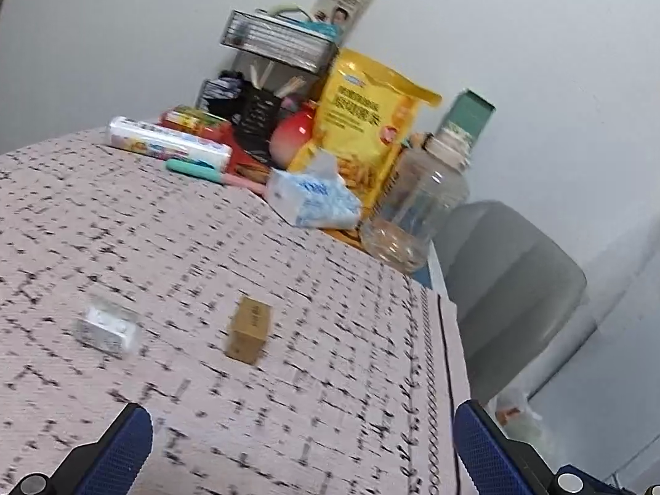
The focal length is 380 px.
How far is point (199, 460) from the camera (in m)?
0.223
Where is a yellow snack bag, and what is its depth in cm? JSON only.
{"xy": [366, 120], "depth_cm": 64.4}
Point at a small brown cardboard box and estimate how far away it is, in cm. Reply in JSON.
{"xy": [249, 329], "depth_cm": 29.3}
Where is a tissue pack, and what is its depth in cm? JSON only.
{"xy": [314, 194], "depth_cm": 52.6}
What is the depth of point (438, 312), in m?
0.537
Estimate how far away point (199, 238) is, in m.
0.419
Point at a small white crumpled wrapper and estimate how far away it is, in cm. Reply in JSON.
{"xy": [108, 329], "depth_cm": 24.4}
